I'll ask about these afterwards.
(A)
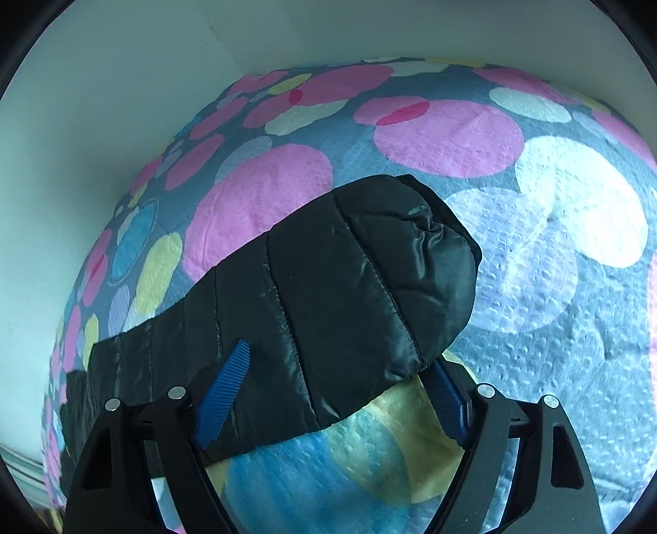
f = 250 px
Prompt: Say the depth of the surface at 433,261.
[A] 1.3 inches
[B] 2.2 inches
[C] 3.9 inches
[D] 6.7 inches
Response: C

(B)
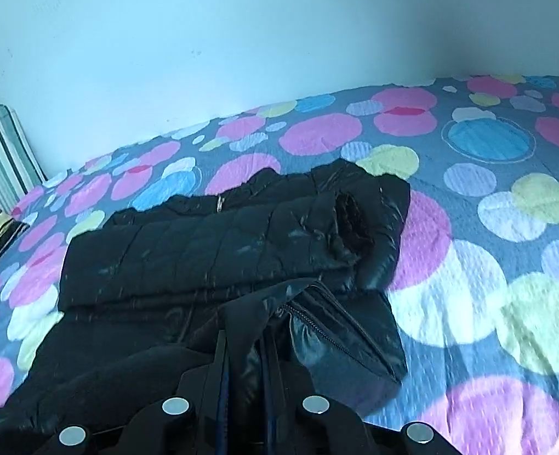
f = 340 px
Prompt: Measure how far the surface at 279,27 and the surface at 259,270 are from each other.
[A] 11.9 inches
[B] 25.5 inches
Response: B

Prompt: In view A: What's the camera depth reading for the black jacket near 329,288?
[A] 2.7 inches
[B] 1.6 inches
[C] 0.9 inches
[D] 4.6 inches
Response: D

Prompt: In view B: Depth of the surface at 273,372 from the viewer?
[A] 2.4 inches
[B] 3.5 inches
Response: B

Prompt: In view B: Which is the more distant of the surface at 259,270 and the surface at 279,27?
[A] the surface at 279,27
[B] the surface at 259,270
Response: A

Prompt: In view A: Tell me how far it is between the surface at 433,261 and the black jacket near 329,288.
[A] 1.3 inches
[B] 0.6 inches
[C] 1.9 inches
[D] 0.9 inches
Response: C

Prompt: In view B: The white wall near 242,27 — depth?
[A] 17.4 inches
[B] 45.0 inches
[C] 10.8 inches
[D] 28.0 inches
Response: D

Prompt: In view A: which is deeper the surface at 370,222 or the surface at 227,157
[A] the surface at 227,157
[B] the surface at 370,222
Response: A

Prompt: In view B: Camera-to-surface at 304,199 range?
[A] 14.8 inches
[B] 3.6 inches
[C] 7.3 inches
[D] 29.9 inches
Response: A

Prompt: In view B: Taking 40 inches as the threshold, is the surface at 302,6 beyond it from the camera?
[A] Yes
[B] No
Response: B

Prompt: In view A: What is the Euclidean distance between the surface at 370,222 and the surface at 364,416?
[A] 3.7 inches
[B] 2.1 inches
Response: A

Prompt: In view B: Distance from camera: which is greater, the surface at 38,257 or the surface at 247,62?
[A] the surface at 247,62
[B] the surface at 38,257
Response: A

